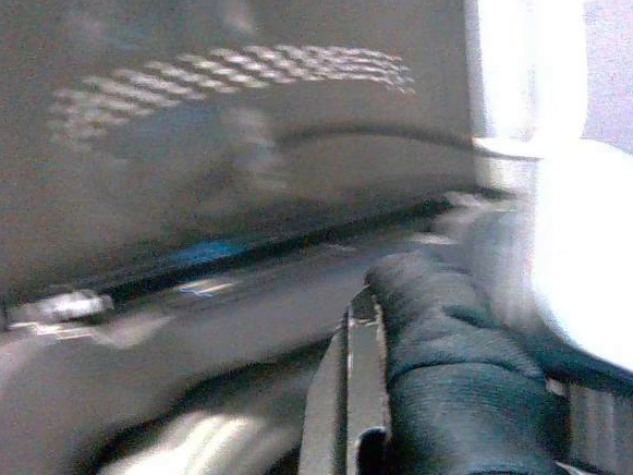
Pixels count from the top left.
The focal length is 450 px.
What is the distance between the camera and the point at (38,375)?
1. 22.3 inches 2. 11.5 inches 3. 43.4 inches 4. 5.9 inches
2.
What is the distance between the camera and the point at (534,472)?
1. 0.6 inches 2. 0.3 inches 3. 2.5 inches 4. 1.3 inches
3.
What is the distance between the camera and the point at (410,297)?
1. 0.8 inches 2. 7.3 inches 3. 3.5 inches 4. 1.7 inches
3.
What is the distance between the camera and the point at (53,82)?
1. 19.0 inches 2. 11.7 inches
2.
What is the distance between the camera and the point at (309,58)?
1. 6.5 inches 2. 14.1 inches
2.
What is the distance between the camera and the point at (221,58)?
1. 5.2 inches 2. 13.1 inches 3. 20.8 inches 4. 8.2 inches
2.
